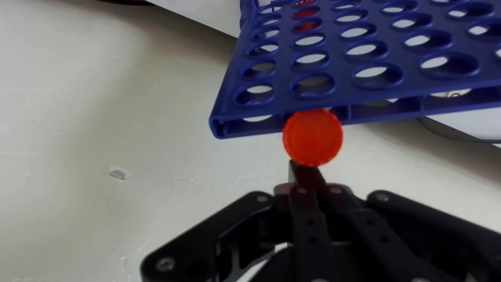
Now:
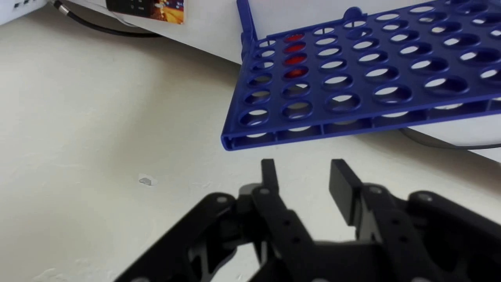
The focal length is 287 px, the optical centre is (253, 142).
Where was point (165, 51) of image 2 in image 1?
[151, 22]
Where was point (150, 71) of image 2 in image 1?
[132, 43]
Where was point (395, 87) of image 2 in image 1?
[447, 58]
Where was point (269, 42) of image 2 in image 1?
[273, 8]
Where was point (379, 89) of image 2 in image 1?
[426, 60]
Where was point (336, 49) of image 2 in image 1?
[359, 15]
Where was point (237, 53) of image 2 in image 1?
[234, 24]
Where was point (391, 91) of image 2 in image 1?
[441, 64]
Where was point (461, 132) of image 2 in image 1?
[486, 124]
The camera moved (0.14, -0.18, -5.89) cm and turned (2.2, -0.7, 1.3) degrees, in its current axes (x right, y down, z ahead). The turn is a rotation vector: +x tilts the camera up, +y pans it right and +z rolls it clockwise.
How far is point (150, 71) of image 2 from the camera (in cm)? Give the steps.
Same point in image 1: (132, 43)
Lens distortion: small
With the camera's turn undone = (132, 43) rotated by (-2.2, 0.7, -1.3) degrees = (135, 58)
Shift in x = 135 - 150 = -15 px
Pixels from centre = 135 - 253 = -118 px
Depth = (focal length * move right - pixels from centre * move ahead) / shift = (287 * 0.14 - (-118) * (-5.89)) / (-15) = (40.18 - 695.02) / (-15) = -654.84 / (-15) = 43.7 cm
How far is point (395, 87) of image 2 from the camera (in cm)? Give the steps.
Same point in image 1: (447, 58)
Lens distortion: small
With the camera's turn undone = (447, 58) rotated by (-2.2, 0.7, -1.3) degrees = (448, 65)
Shift in x = 448 - 395 = 53 px
Pixels from centre = 448 - 253 = 195 px
Depth = (focal length * move right - pixels from centre * move ahead) / shift = (287 * 0.14 - 195 * (-5.89)) / 53 = (40.18 - (-1148.55)) / 53 = 1188.73 / 53 = 22.4 cm
